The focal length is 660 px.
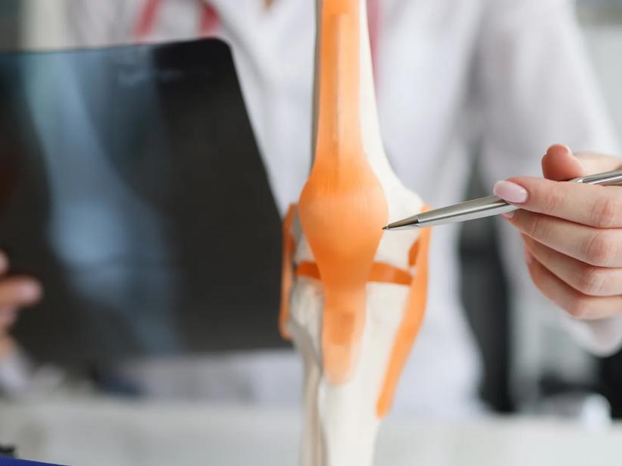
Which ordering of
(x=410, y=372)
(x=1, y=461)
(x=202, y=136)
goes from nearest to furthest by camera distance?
1. (x=1, y=461)
2. (x=202, y=136)
3. (x=410, y=372)

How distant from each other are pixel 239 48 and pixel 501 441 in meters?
0.29

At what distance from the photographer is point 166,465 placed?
1.17 ft

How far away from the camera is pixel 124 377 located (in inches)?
21.9

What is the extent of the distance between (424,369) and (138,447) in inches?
9.2

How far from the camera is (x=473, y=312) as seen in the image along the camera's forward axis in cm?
116

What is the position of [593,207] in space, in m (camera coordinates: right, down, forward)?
(0.10, -0.01, 0.23)

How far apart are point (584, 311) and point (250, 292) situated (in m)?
0.17

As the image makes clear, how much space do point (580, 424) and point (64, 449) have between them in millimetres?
312

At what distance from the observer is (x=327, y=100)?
23 cm

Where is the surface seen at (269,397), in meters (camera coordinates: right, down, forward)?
(-0.03, 0.13, 0.52)

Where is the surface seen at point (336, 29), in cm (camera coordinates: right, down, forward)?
(1, -7, 23)

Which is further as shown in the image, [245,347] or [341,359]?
[245,347]

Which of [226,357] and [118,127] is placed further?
[226,357]

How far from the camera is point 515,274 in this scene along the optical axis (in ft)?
1.71

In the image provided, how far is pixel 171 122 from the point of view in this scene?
294mm

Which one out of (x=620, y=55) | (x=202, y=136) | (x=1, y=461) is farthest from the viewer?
(x=620, y=55)

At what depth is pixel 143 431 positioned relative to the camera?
0.40m

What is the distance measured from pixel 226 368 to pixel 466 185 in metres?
0.72

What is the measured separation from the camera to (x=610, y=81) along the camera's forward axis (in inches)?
44.8

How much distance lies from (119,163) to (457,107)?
293 mm

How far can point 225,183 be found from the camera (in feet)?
1.00

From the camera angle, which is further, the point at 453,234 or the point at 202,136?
the point at 453,234
